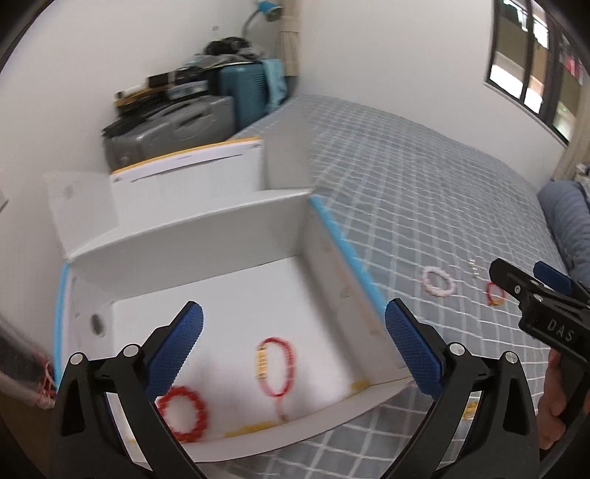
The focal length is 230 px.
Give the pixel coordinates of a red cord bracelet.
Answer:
(277,367)

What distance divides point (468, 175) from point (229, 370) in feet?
3.398

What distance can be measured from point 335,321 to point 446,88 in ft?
3.879

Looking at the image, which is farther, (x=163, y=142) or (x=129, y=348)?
(x=163, y=142)

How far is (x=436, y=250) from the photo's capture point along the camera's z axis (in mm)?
405

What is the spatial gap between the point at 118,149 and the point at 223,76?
485 mm

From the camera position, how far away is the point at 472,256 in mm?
403

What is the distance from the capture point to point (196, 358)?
0.241m

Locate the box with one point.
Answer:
(207, 236)

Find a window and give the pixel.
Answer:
(535,63)

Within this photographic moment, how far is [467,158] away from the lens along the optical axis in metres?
0.767

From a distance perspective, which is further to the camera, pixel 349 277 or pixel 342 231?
pixel 342 231

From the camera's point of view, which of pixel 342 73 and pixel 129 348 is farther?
pixel 342 73

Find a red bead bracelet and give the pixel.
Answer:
[181,413]

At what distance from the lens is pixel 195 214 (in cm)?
23.1

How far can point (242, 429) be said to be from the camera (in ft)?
0.625

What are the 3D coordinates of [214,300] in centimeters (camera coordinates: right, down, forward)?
(-11.0, 8.1, 29.6)

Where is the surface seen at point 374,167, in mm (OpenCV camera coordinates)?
(248, -229, 636)

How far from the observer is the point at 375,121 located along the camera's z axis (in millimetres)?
870

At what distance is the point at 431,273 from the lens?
36.0cm

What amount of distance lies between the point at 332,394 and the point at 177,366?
0.719ft
